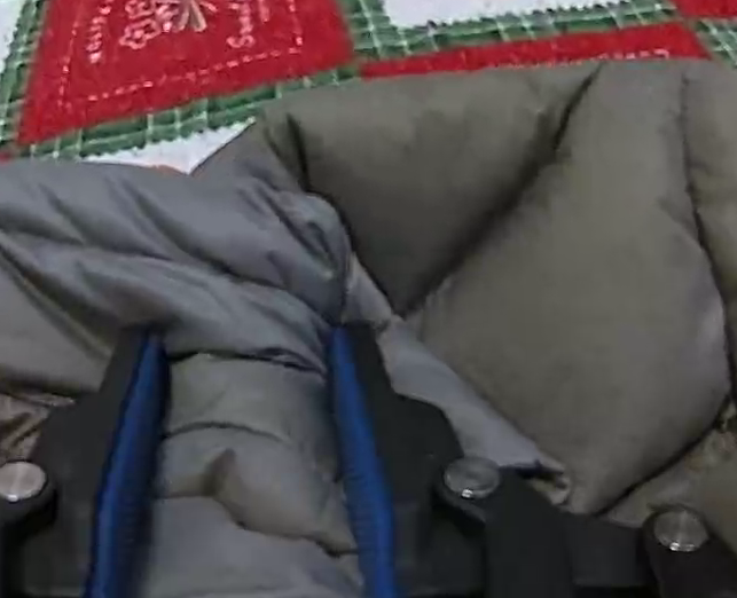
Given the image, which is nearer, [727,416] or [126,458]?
[126,458]

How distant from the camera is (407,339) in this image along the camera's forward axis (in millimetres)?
122

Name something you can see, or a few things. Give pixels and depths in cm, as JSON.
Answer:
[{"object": "grey padded jacket", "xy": [665, 309], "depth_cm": 10.9}, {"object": "bed", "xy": [195, 0], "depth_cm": 20.3}]

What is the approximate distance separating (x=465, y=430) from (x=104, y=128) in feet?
0.418

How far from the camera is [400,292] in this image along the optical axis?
134 mm

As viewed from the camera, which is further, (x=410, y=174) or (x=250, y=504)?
(x=410, y=174)

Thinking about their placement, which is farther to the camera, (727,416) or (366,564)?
(727,416)

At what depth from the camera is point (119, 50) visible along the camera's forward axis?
193 millimetres

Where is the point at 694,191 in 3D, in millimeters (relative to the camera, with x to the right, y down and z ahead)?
(59, -17, 116)

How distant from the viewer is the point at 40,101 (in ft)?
0.603

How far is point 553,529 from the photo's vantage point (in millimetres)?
74

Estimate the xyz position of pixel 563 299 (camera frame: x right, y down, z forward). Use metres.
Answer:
(0.033, 0.001, 0.117)

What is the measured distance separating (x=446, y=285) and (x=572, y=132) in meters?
0.037

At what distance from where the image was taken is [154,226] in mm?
121

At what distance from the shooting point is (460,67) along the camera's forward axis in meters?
0.178

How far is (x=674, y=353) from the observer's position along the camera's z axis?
10.7 cm

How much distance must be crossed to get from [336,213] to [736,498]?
8.5 cm
